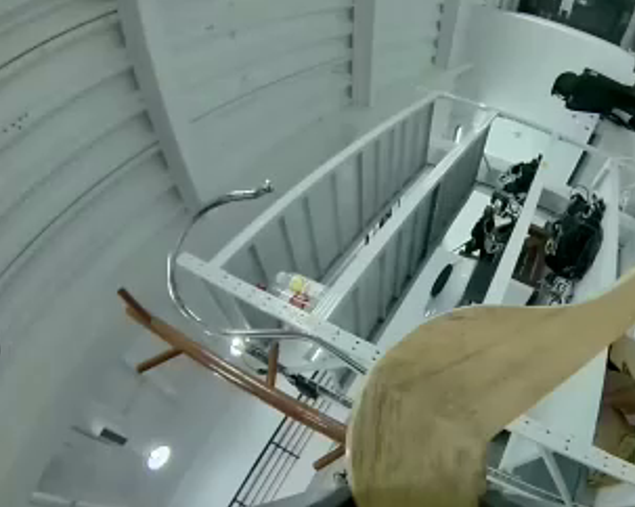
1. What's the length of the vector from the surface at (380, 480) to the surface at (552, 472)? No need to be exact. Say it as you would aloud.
one hundred eight centimetres
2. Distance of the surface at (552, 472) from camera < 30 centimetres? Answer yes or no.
no
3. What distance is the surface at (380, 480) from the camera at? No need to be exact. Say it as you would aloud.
eight centimetres
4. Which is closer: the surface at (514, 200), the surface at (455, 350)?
the surface at (455, 350)
